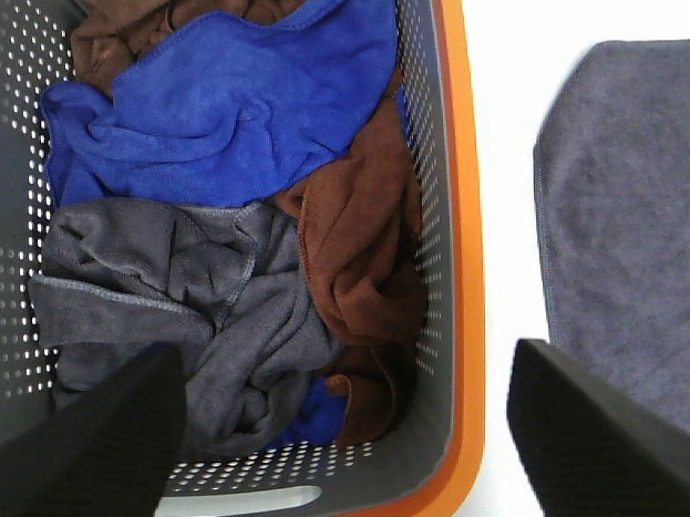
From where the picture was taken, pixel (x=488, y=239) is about forty-three centimetres away.
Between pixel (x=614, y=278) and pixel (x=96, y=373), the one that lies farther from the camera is pixel (x=614, y=278).
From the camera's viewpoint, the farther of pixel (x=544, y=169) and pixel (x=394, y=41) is pixel (x=544, y=169).
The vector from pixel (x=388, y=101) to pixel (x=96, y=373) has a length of twenty-six centimetres.
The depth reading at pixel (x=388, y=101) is thirty-seven centimetres.
